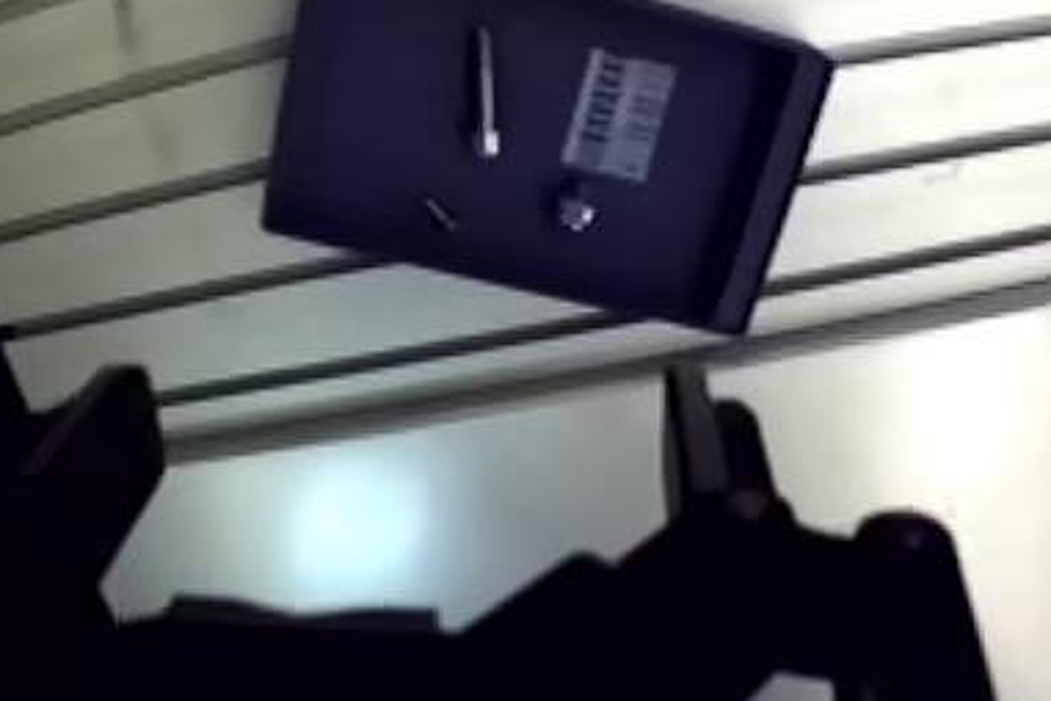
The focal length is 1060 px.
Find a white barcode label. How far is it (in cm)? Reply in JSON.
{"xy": [619, 111], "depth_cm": 43.3}
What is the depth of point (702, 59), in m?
0.426
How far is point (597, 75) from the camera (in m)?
0.427
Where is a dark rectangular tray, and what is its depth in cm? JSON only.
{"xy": [376, 155], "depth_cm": 43.6}
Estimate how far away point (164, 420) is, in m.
0.491
